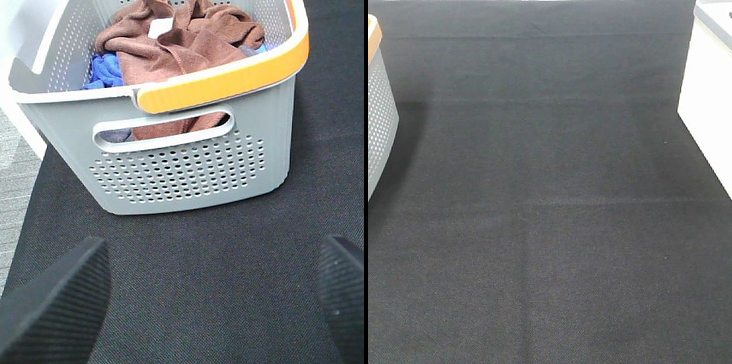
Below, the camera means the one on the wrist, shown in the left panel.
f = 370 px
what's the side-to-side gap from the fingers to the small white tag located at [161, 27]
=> For the small white tag located at [161, 27]: 0.061 m left.
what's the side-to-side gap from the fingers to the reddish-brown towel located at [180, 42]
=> For the reddish-brown towel located at [180, 42]: 0.038 m left.
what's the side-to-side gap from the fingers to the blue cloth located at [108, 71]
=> For the blue cloth located at [108, 71]: 0.131 m left.
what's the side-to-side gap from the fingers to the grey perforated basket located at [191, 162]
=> For the grey perforated basket located at [191, 162]: 0.017 m left.
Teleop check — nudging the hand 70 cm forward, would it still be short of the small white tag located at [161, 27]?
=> No.
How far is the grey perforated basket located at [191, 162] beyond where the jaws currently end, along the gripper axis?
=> Something like 0.233 m.
